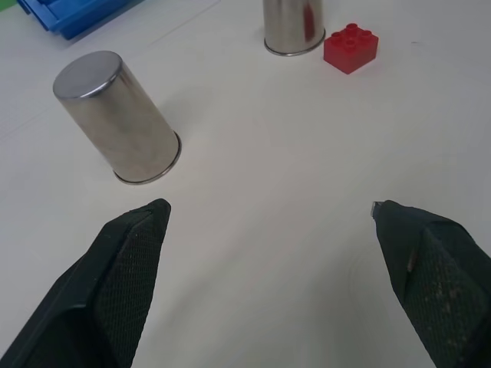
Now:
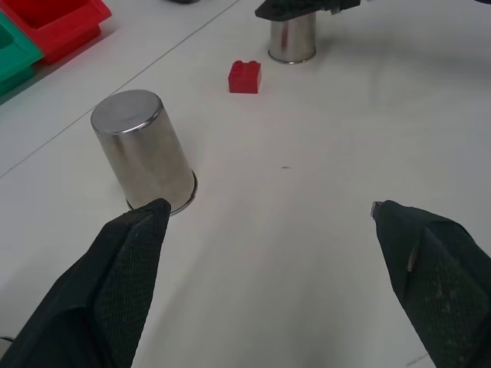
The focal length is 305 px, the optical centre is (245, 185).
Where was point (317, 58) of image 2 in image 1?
out of view
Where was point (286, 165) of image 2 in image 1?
[420, 41]
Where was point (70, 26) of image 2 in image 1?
out of view
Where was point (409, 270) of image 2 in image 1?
on the gripper
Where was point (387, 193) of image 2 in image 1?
out of view
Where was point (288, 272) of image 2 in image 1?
[399, 122]
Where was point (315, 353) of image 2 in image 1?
[412, 177]
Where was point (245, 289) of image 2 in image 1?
[355, 129]
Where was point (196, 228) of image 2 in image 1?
[317, 81]
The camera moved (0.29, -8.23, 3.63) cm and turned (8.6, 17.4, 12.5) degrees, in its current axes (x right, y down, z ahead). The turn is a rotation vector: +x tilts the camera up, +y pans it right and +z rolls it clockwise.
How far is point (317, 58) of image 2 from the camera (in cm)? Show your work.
Same point in image 1: out of view, so can't triangulate
Depth ≈ 35.5 cm
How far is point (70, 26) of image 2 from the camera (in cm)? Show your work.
Same point in image 1: out of view, so can't triangulate
Depth ≈ 39.4 cm
